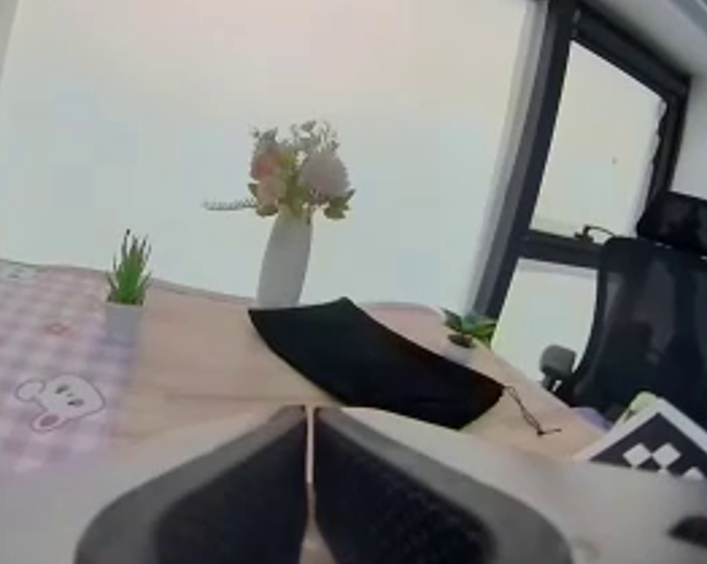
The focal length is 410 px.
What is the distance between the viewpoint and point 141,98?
0.869 m

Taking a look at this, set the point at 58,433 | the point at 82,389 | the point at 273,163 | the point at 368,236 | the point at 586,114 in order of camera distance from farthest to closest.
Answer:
1. the point at 586,114
2. the point at 368,236
3. the point at 273,163
4. the point at 82,389
5. the point at 58,433

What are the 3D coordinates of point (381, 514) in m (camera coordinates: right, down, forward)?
(0.007, 0.053, 0.090)

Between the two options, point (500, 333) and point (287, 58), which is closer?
point (287, 58)

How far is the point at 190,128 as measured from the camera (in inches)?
36.96

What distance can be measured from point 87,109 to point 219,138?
35.4 centimetres

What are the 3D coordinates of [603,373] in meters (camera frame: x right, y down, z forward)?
(0.779, 0.306, 1.208)

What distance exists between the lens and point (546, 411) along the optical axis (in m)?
0.609

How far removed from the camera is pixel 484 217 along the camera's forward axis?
1.368m

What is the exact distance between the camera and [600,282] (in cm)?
124.6

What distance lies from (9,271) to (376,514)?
2.406 feet

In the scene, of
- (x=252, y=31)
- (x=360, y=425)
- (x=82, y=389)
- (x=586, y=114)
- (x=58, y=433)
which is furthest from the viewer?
(x=586, y=114)

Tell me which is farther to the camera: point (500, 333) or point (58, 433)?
point (500, 333)

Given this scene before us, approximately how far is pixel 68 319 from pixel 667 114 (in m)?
2.248

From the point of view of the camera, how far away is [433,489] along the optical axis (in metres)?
0.078

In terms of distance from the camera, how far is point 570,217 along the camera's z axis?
4.911ft

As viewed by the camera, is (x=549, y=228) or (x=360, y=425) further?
(x=549, y=228)

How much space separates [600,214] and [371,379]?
4.767ft

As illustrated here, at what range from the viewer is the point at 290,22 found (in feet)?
3.032

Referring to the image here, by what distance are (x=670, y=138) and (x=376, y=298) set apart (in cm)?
155.0

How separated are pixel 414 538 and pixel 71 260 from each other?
3.820 feet

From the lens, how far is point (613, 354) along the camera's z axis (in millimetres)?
1198

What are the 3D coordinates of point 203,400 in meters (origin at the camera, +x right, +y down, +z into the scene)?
(-0.166, 0.139, 0.445)
